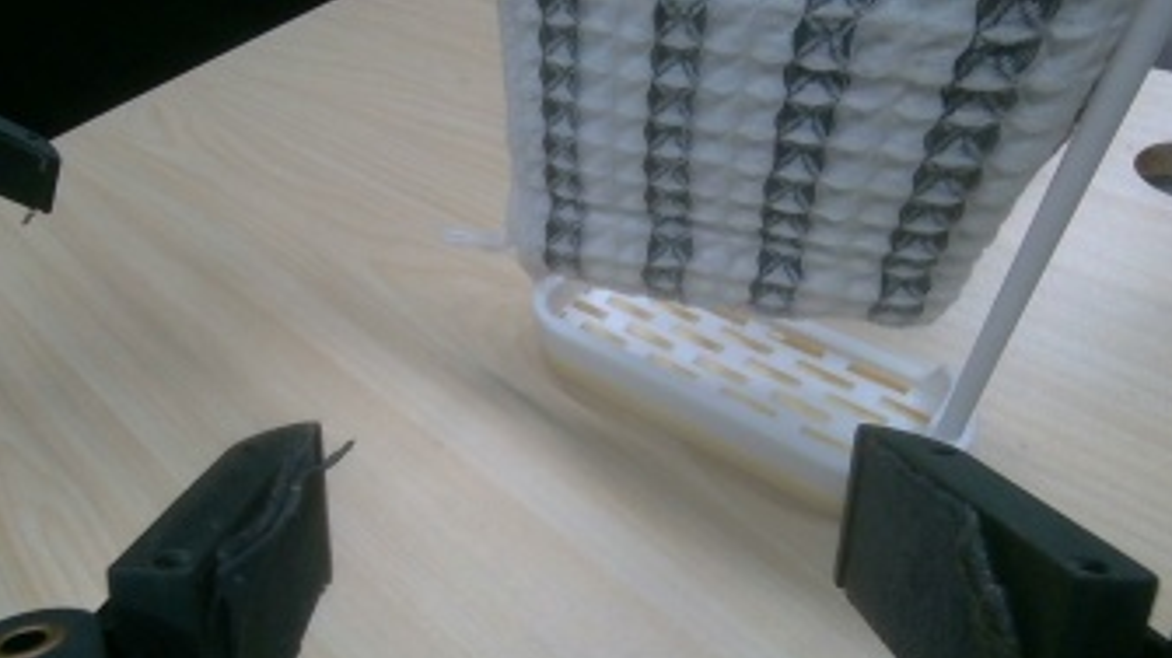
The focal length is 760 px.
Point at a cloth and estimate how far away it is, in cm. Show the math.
Pixel: (802, 138)
Opposite edges: (512, 162), (1044, 162)
Size in the image = 1044 - 512 = 532 px
Physical size ≈ 13.9 cm
Depth = focal length * physical size / size in the image = 760 * 13.9 / 532 = 19.9 cm
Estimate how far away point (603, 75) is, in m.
0.201
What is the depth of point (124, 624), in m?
0.066
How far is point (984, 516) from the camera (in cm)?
7.3
